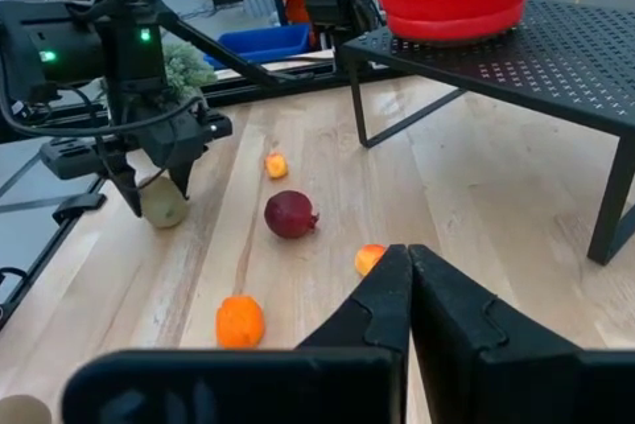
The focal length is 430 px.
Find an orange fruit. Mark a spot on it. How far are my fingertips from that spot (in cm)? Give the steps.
Where the fingertips would meet: at (404, 262), depth: about 10.9 cm
Orange fruit: at (239, 320), depth: about 33.5 cm
Forward = object depth - fingertip depth = 33.5 - 10.9 = 22.6 cm
Right of the fingertips: about -10.8 cm
Down from the fingertips: about 8.5 cm
Straight-line distance = sqrt(forward^2 + right^2 + down^2) = sqrt(22.6^2 + (-10.8)^2 + 8.5^2) = 26.5 cm
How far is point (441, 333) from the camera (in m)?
0.072
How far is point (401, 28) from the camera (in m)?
0.427
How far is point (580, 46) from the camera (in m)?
0.381
